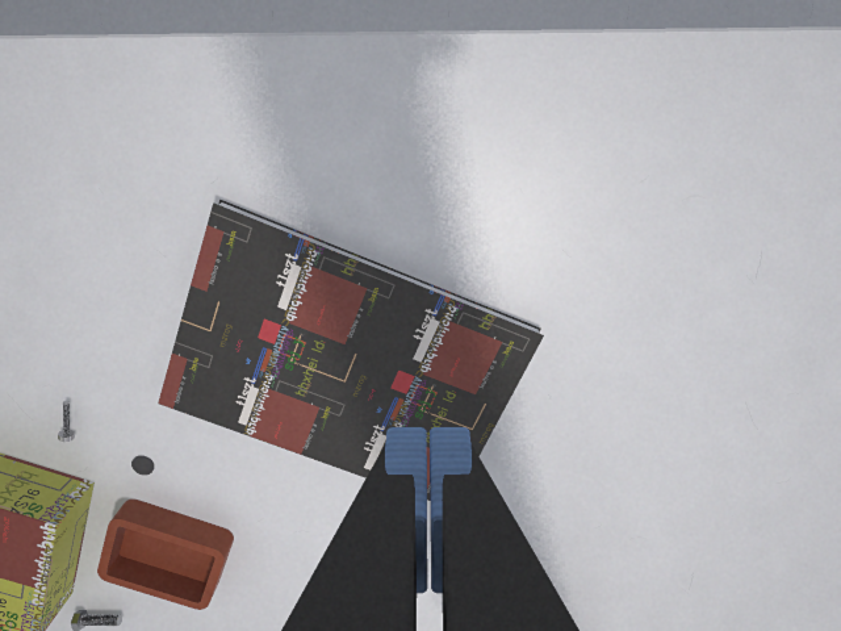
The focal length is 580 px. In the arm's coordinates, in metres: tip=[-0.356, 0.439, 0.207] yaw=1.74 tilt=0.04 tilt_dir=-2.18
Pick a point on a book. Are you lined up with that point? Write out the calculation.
Book: at (333, 347)
Spot straight below the gripper: (437, 214)
Gap right in the picture ~ -0.077 m
Gap up in the picture ~ -0.095 m
Picture right, in the arm's axes = (cos(yaw), sin(yaw)) = (cos(1.74), sin(1.74)) = (-0.168, 0.986)
Picture up, in the arm's axes = (-sin(yaw), cos(yaw)) = (-0.986, -0.168)
Move = gap right * picture right + gap up * picture up = -0.077 * (-0.168, 0.986) + (-0.095) * (-0.986, -0.168) = (0.107, -0.060) m
Target = tip + move = (-0.356, 0.439) + (0.107, -0.060) = (-0.249, 0.379) m
Distance to move = sqrt(0.107**2 + (-0.060)**2) = 0.123 m
Lined up (within 0.02 m)? 0.123 >= 0.02, so no
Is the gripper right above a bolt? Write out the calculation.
Bolt: at (66, 430)
Spot straight below the gripper: (437, 214)
Gap right in the picture ~ -0.302 m
Gap up in the picture ~ -0.173 m
Picture right, in the arm's axes = (cos(yaw), sin(yaw)) = (cos(1.74), sin(1.74)) = (-0.168, 0.986)
Picture up, in the arm's axes = (-sin(yaw), cos(yaw)) = (-0.986, -0.168)
Move = gap right * picture right + gap up * picture up = -0.302 * (-0.168, 0.986) + (-0.173) * (-0.986, -0.168) = (0.221, -0.269) m
Target = tip + move = (-0.356, 0.439) + (0.221, -0.269) = (-0.135, 0.170) m
Distance to move = sqrt(0.221**2 + (-0.269)**2) = 0.348 m
Lined up (within 0.02 m)? 0.348 >= 0.02, so no
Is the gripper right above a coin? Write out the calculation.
Coin: at (142, 464)
Spot straight below the gripper: (437, 214)
Gap right in the picture ~ -0.249 m
Gap up in the picture ~ -0.210 m
Picture right, in the arm's axes = (cos(yaw), sin(yaw)) = (cos(1.74), sin(1.74)) = (-0.168, 0.986)
Picture up, in the arm's axes = (-sin(yaw), cos(yaw)) = (-0.986, -0.168)
Move = gap right * picture right + gap up * picture up = -0.249 * (-0.168, 0.986) + (-0.210) * (-0.986, -0.168) = (0.249, -0.210) m
Target = tip + move = (-0.356, 0.439) + (0.249, -0.210) = (-0.107, 0.229) m
Distance to move = sqrt(0.249**2 + (-0.210)**2) = 0.326 m
Lined up (within 0.02 m)? 0.326 >= 0.02, so no
